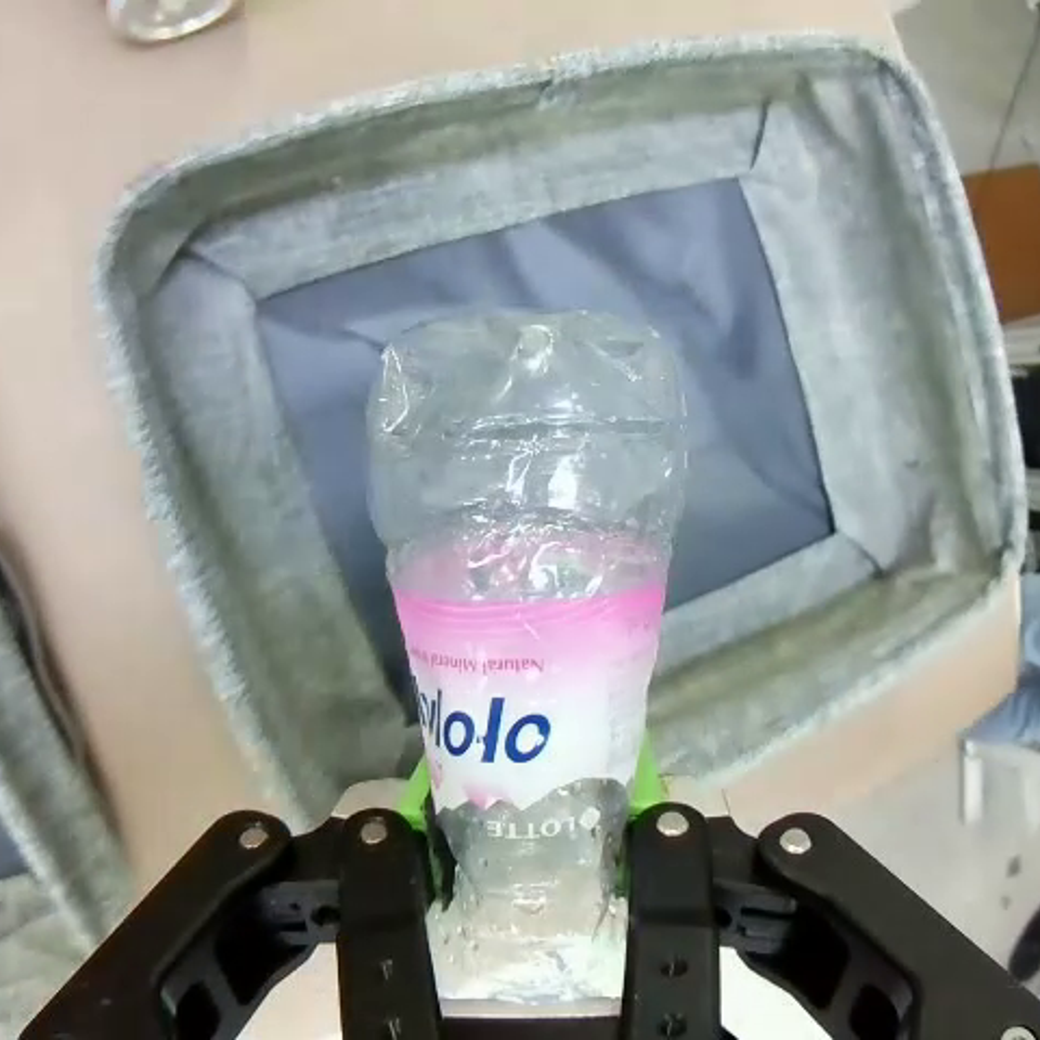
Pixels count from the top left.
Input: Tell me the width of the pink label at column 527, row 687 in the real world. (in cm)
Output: 3.2
